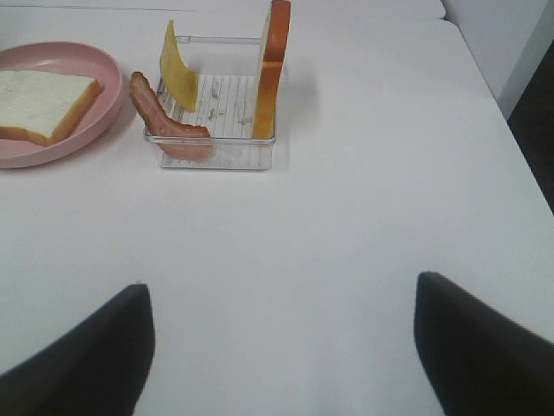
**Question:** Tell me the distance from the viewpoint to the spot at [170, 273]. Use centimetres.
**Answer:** 39.3 cm

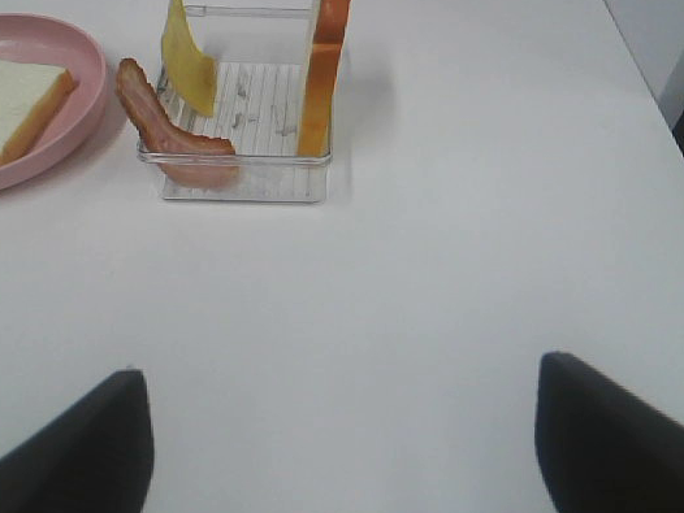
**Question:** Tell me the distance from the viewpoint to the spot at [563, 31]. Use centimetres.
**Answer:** 61.5 cm

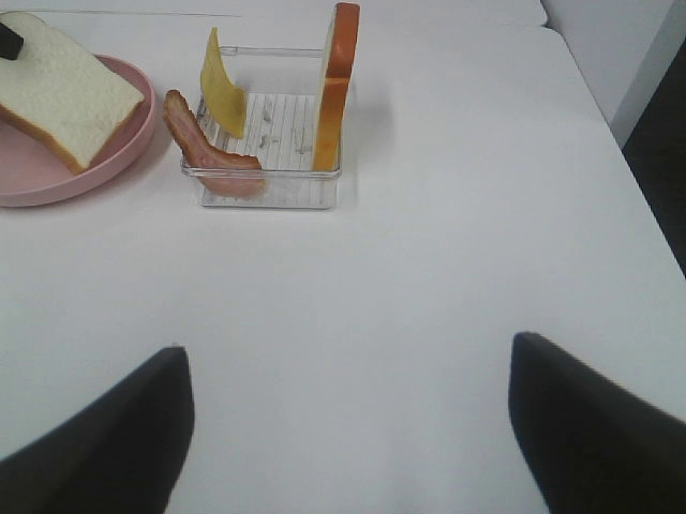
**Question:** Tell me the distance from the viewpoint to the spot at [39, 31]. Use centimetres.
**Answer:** 49.9 cm

